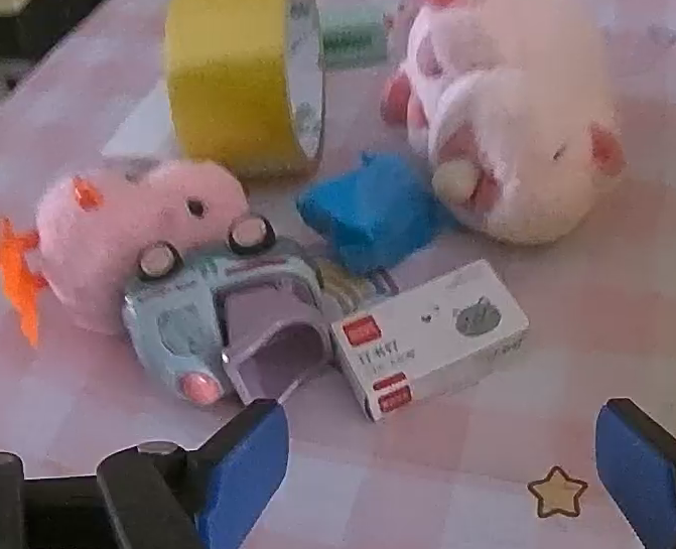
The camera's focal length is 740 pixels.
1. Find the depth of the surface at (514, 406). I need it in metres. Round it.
Roughly 0.22m.
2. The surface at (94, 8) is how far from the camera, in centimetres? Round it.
Around 45cm.
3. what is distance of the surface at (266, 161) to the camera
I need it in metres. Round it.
That's 0.27m.
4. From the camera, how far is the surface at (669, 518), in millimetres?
90mm from the camera.
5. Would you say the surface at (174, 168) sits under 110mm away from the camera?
no
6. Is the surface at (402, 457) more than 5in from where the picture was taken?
yes
